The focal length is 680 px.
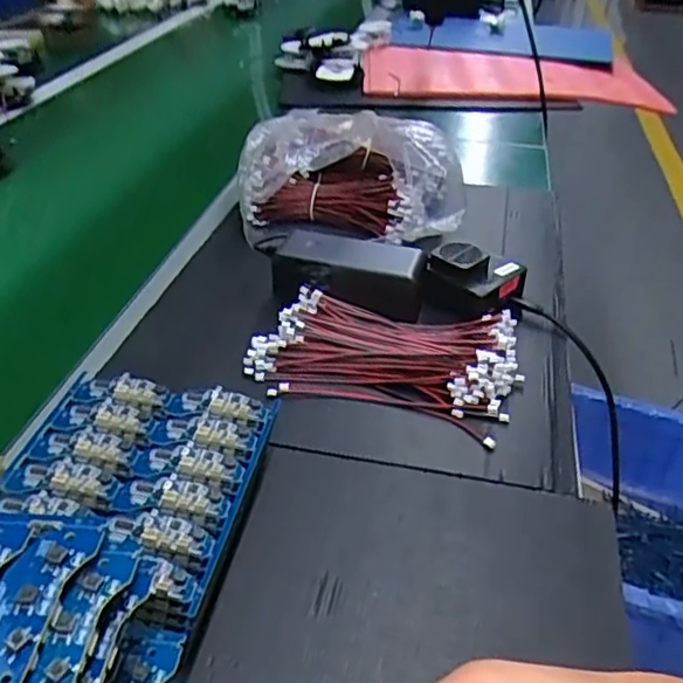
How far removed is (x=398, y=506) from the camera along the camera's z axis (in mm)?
434

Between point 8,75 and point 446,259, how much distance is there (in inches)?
34.61

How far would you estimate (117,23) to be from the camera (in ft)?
5.41

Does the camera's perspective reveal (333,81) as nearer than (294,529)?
No

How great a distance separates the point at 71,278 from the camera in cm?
114.2

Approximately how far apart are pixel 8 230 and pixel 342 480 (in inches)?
31.69

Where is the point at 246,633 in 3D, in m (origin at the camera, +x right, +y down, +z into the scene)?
(-0.051, 0.155, 0.364)

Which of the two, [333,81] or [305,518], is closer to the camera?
[305,518]

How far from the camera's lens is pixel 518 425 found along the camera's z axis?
0.49 metres

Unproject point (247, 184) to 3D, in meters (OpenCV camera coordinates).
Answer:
(-0.097, -0.163, 0.706)

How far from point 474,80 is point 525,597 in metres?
0.92

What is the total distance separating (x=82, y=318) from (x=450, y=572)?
92.3 cm

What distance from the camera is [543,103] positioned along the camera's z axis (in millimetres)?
1076

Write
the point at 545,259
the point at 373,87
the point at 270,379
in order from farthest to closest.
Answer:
1. the point at 373,87
2. the point at 545,259
3. the point at 270,379

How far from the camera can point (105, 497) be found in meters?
0.38

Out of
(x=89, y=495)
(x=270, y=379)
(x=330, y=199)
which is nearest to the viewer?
(x=89, y=495)

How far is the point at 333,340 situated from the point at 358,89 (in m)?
0.71

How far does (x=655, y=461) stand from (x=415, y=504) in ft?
3.12

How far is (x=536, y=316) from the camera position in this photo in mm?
599

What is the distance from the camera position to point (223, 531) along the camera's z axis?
1.203ft

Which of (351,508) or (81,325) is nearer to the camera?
(351,508)

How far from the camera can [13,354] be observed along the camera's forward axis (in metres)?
1.08

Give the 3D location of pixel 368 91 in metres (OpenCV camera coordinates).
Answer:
(0.045, -0.410, 1.123)
